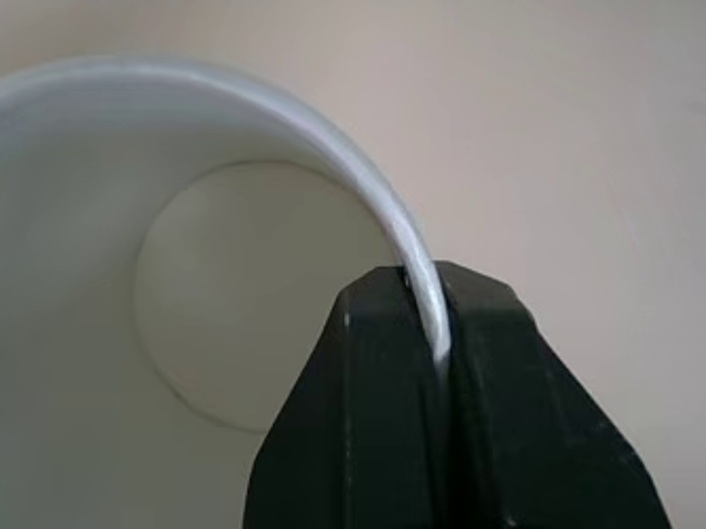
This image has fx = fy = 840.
Which has the larger depth value, point (339, 329) or point (132, 195)?
It would be point (132, 195).
I need to know: is point (485, 293) nearer the camera than point (216, 208) is? Return a boolean.
true
which is deeper point (472, 307) or point (704, 142)
Point (704, 142) is further.
